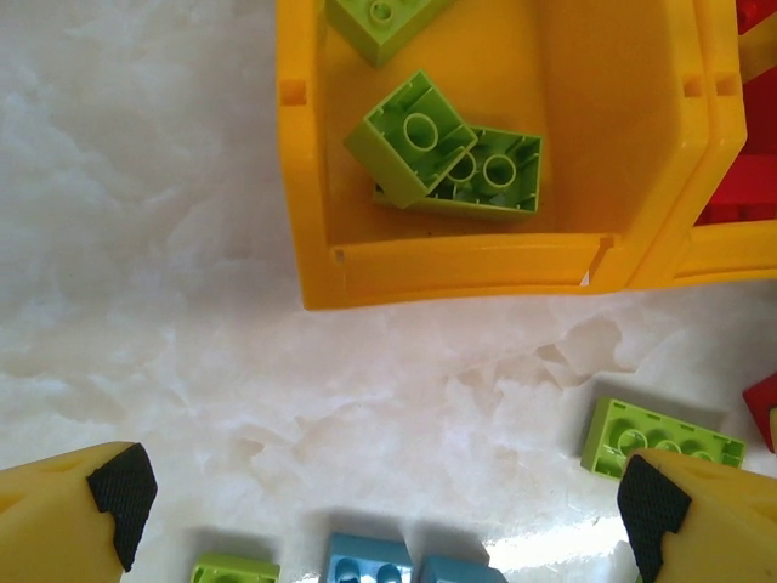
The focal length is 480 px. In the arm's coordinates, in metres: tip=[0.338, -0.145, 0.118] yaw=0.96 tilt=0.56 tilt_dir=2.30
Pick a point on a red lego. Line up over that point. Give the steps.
Red lego: pixel (759, 397)
Where the gripper would land: (348, 401)
Offset right in the image ~ 0.183 m
Offset up in the image ~ 0.001 m
Image right, in the arm's axes = (cos(yaw), sin(yaw)) = (cos(0.96), sin(0.96)) = (0.574, 0.819)
Image up, in the arm's axes = (-sin(yaw), cos(yaw)) = (-0.819, 0.574)
Move = offset right * image right + offset up * image up = 0.183 * (0.574, 0.819) + 0.001 * (-0.819, 0.574) = (0.104, 0.150) m
Target = tip + move = (0.338, -0.145) + (0.104, 0.150) = (0.442, 0.005) m
Distance to move = sqrt(0.104**2 + 0.150**2) = 0.183 m
Lined up before moving (within 0.02 m)? 0.183 >= 0.02, so no
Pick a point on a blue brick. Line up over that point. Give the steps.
Blue brick: pixel (357, 558)
Where the gripper would land: (348, 401)
Offset right in the image ~ 0.003 m
Offset up in the image ~ -0.055 m
Image right, in the arm's axes = (cos(yaw), sin(yaw)) = (cos(0.96), sin(0.96)) = (0.574, 0.819)
Image up, in the arm's axes = (-sin(yaw), cos(yaw)) = (-0.819, 0.574)
Move = offset right * image right + offset up * image up = 0.003 * (0.574, 0.819) + (-0.055) * (-0.819, 0.574) = (0.047, -0.029) m
Target = tip + move = (0.338, -0.145) + (0.047, -0.029) = (0.385, -0.174) m
Distance to move = sqrt(0.047**2 + (-0.029)**2) = 0.055 m
Lined up before moving (within 0.02 m)? 0.055 >= 0.02, so no
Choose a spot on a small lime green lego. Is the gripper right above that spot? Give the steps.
Small lime green lego: pixel (379, 27)
Where the gripper would land: (348, 401)
Offset right in the image ~ 0.009 m
Offset up in the image ~ 0.148 m
Image right, in the arm's axes = (cos(yaw), sin(yaw)) = (cos(0.96), sin(0.96)) = (0.574, 0.819)
Image up, in the arm's axes = (-sin(yaw), cos(yaw)) = (-0.819, 0.574)
Move = offset right * image right + offset up * image up = 0.009 * (0.574, 0.819) + 0.148 * (-0.819, 0.574) = (-0.116, 0.092) m
Target = tip + move = (0.338, -0.145) + (-0.116, 0.092) = (0.222, -0.053) m
Distance to move = sqrt((-0.116)**2 + 0.092**2) = 0.148 m
Lined up (within 0.02 m)? 0.148 >= 0.02, so no
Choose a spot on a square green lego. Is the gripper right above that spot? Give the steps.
Square green lego: pixel (410, 140)
Where the gripper would land: (348, 401)
Offset right in the image ~ 0.018 m
Offset up in the image ~ 0.094 m
Image right, in the arm's axes = (cos(yaw), sin(yaw)) = (cos(0.96), sin(0.96)) = (0.574, 0.819)
Image up, in the arm's axes = (-sin(yaw), cos(yaw)) = (-0.819, 0.574)
Move = offset right * image right + offset up * image up = 0.018 * (0.574, 0.819) + 0.094 * (-0.819, 0.574) = (-0.067, 0.069) m
Target = tip + move = (0.338, -0.145) + (-0.067, 0.069) = (0.271, -0.076) m
Distance to move = sqrt((-0.067)**2 + 0.069**2) = 0.096 m
Lined up (within 0.02 m)? 0.096 >= 0.02, so no
